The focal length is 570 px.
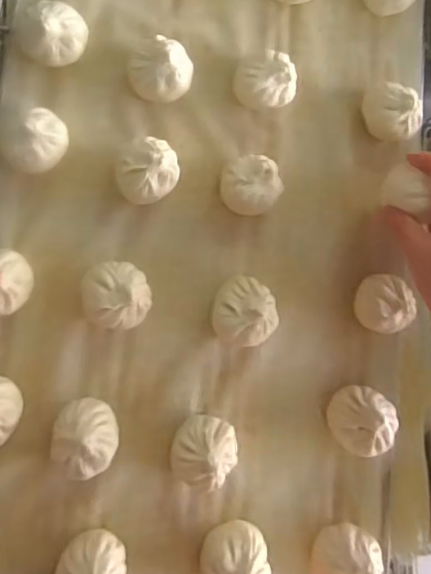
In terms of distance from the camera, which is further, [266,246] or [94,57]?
[266,246]

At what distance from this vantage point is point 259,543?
49.2 centimetres

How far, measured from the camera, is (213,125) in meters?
0.497

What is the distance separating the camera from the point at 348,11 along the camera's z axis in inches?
20.31

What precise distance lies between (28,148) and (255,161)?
18.3 cm

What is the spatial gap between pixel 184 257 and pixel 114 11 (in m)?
0.223

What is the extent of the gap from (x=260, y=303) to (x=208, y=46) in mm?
233

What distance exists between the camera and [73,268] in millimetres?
481

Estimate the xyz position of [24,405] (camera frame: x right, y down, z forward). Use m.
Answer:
(-0.150, 0.089, 0.475)

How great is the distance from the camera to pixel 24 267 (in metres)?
0.452

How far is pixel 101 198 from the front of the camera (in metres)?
0.478

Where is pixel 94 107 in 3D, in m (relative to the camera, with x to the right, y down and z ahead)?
(-0.104, -0.154, 0.472)

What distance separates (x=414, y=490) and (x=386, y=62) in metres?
0.398

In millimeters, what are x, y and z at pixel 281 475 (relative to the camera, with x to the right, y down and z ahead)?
(56, 155, 529)

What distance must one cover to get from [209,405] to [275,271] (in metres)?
0.126

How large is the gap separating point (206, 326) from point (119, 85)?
0.725 ft

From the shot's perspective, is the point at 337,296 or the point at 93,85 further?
the point at 337,296

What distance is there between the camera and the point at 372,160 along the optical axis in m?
0.524

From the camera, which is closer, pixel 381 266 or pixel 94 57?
pixel 94 57

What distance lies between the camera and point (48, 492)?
19.08 inches

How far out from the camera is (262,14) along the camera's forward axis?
49.8 centimetres
